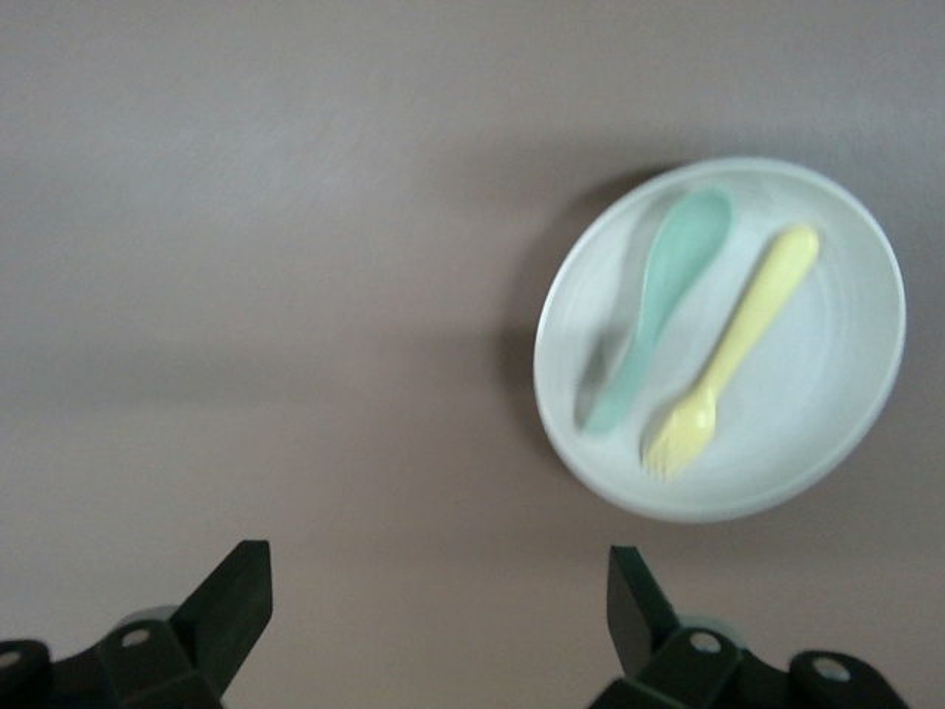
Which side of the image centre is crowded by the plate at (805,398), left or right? Right.
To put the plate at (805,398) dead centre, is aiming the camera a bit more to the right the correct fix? Yes.
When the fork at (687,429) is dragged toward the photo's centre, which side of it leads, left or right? Left.
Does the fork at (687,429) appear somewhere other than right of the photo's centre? No.
